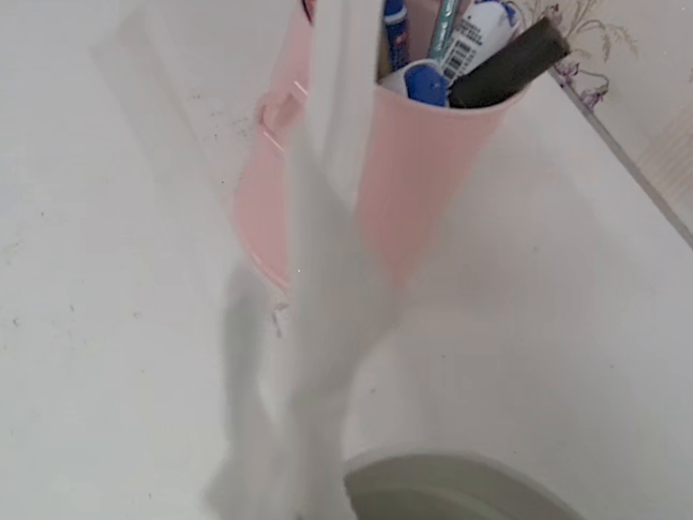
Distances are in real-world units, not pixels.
Let me check the distance from the spot at (161,441) to the spot at (183,168).
Answer: ~5.1 inches
distance from camera to the spot at (59,306)?
Answer: ~11.0 inches
need distance the spot at (574,366) to the pink pen cup at (432,167)
Answer: ~5.6 inches
The pink pen cup at (432,167): less than 4.9 inches from camera?
Answer: no
Checking: how far is the spot at (403,78) from my camera right now?
Answer: ~9.6 inches
